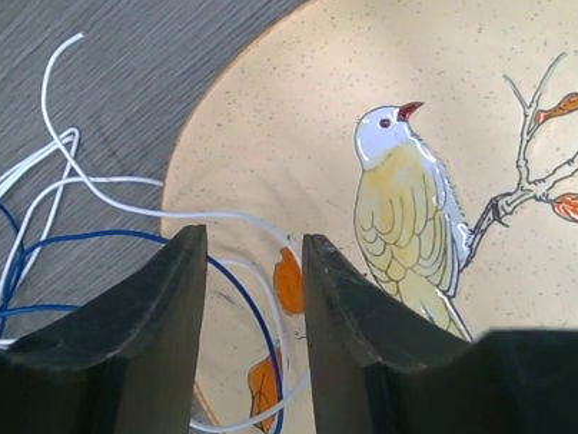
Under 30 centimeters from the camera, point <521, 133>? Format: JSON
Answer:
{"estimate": true}
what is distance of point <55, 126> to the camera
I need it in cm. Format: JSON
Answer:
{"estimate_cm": 23.4}
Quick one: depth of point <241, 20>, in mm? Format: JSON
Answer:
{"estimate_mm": 213}
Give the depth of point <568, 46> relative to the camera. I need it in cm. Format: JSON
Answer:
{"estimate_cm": 17.5}
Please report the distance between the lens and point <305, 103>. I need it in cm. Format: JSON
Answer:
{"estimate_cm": 19.6}
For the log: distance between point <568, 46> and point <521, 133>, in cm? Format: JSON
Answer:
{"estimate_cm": 3.0}
